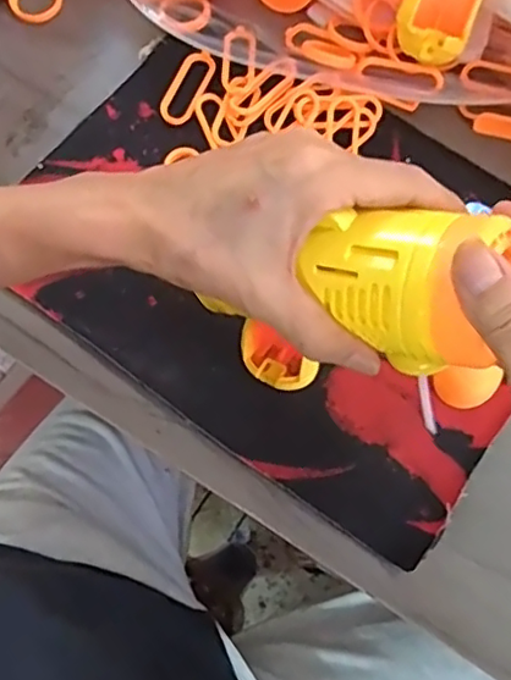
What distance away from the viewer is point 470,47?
0.42 metres

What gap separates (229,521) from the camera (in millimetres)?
1036

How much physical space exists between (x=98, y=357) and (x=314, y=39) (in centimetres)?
24.8

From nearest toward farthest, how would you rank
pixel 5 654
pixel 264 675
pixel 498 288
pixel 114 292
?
pixel 498 288 → pixel 5 654 → pixel 114 292 → pixel 264 675

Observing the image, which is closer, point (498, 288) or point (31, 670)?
point (498, 288)

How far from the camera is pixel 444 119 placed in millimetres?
441

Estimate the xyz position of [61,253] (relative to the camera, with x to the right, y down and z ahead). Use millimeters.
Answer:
(-78, -35, 273)

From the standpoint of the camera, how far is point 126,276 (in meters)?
0.41

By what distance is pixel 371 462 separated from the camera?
379 millimetres

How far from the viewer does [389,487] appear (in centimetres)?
37.5

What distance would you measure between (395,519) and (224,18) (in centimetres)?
33.6

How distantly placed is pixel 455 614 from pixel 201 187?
26.1cm

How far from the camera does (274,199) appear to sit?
0.850 feet

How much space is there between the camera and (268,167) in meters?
0.26

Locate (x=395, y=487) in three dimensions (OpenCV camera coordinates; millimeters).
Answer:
(77, 82, 375)

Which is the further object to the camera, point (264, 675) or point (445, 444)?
point (264, 675)

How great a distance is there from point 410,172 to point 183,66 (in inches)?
9.18

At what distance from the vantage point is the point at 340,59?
0.44 metres

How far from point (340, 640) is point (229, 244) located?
341mm

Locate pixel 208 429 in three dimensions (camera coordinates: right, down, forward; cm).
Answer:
(-2.7, 5.1, 38.3)

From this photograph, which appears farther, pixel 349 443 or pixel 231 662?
pixel 231 662

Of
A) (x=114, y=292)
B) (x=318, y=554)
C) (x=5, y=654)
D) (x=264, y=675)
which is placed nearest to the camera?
(x=5, y=654)

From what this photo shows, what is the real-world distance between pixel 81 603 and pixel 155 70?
329 mm
